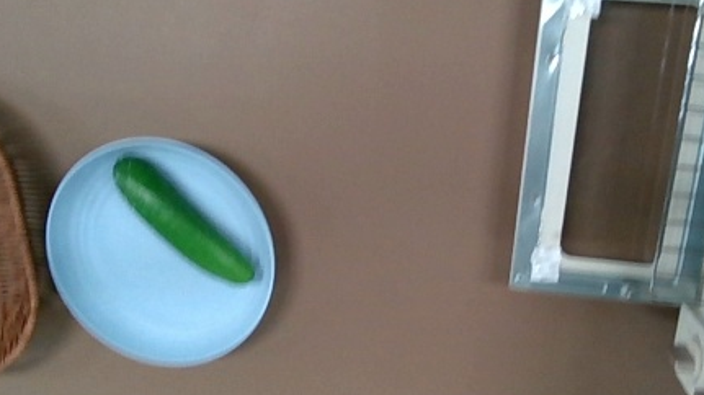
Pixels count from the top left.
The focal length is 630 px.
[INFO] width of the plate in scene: 228 millimetres.
